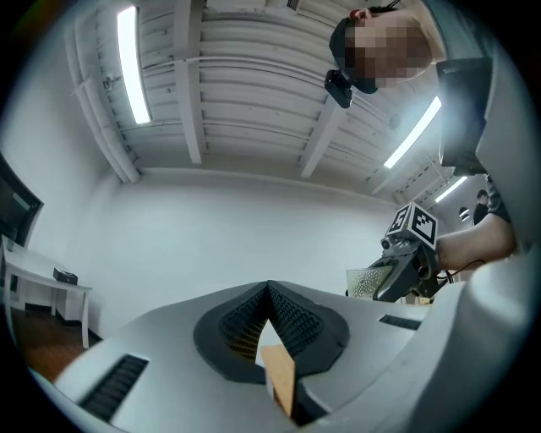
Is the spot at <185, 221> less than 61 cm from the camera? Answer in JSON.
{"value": false}

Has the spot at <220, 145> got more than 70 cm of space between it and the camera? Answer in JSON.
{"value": true}

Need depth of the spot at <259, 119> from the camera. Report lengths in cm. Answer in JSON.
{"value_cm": 130}

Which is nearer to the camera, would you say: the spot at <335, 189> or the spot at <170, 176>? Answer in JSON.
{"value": "spot at <170, 176>"}

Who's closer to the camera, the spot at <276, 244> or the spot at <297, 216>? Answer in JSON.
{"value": "spot at <276, 244>"}

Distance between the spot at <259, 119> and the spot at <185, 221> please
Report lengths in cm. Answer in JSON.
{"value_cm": 144}

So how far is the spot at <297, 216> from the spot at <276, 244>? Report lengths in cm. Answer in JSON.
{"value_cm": 47}

